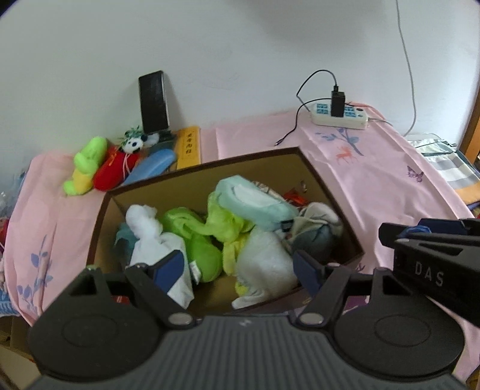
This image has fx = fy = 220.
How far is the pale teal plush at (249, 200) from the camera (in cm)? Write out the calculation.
Physical size ≈ 9.2 cm
Endpoints: (217, 184), (286, 220)
Size in the image = sqrt((286 - 217)^2 + (220 - 184)^2) = 78 px
Distance = focal length * physical size / size in the image = 220 * 9.2 / 78 = 25.9 cm
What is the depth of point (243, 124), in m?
0.602
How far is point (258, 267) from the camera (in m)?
0.219
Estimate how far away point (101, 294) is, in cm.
6.6
